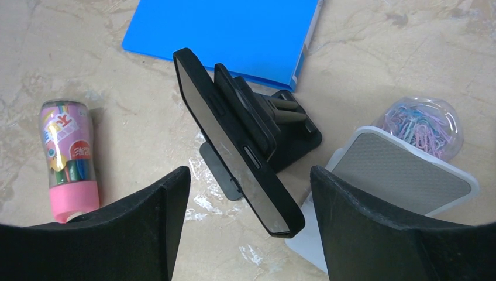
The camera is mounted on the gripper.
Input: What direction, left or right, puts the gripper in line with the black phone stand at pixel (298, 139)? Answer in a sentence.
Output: Aligning the TCP with the black phone stand requires a shift to the right.
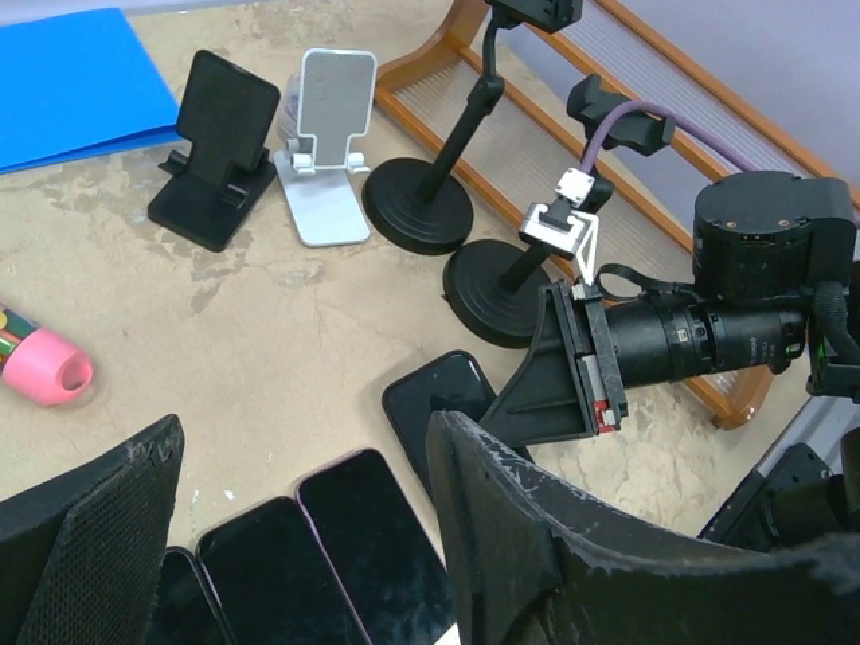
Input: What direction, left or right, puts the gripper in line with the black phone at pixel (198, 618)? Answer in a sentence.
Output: Aligning the TCP with the black phone at pixel (198, 618) requires a shift to the left.
